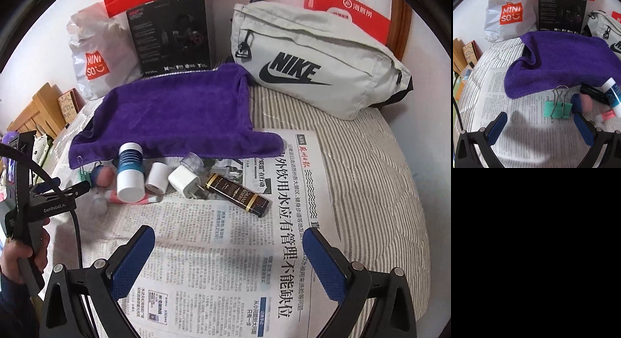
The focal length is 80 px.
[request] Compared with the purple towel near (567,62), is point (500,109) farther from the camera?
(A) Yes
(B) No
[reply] (B) No
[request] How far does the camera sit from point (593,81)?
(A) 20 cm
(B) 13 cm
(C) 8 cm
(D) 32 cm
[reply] (B) 13 cm
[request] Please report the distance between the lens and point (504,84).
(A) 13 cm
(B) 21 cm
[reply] (A) 13 cm
